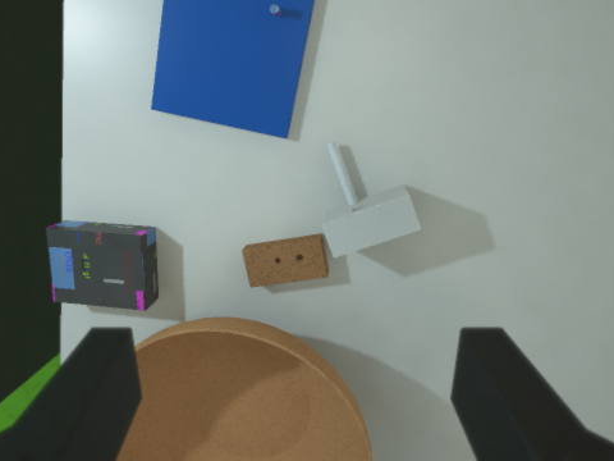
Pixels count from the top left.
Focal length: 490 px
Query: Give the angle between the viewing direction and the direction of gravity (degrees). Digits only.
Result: 16
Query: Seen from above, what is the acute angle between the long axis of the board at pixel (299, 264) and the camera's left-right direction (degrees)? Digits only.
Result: 11
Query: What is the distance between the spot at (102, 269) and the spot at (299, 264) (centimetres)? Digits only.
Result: 15.5
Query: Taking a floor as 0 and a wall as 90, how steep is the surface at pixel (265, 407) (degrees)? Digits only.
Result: 0
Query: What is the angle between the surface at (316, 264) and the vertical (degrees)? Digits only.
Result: 89
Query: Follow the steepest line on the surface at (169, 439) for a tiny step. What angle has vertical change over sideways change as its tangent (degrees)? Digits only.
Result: 40
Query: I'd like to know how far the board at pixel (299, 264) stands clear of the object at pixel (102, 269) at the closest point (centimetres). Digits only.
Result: 7.5
